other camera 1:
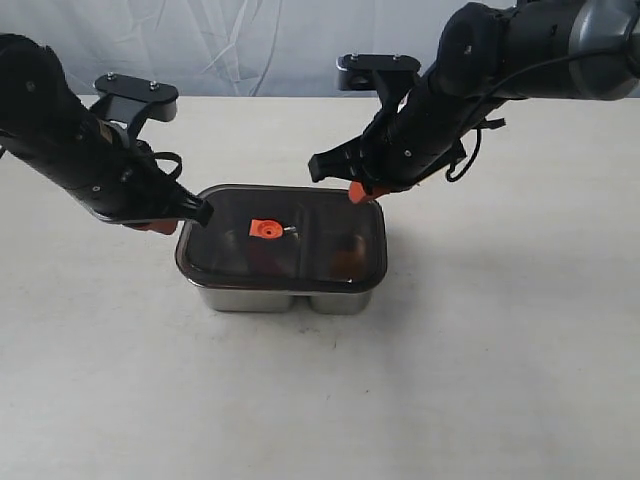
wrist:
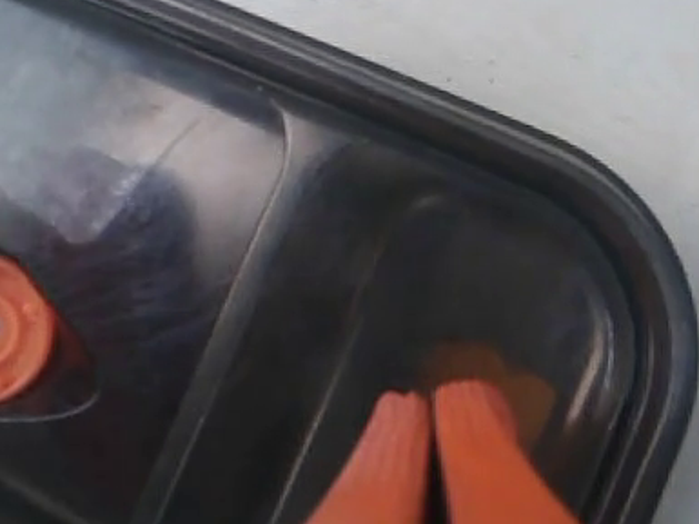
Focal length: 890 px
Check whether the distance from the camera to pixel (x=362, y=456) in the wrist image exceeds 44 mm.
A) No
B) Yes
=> B
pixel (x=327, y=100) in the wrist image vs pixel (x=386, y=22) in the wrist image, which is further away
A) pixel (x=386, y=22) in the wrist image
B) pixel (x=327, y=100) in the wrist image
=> A
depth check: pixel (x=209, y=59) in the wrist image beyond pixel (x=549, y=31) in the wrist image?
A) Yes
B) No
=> B
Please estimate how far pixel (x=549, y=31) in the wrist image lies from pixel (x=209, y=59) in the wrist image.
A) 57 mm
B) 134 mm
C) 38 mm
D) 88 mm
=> D
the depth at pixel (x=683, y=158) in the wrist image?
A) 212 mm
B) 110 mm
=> A
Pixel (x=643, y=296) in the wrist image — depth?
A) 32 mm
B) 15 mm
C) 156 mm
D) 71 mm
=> C
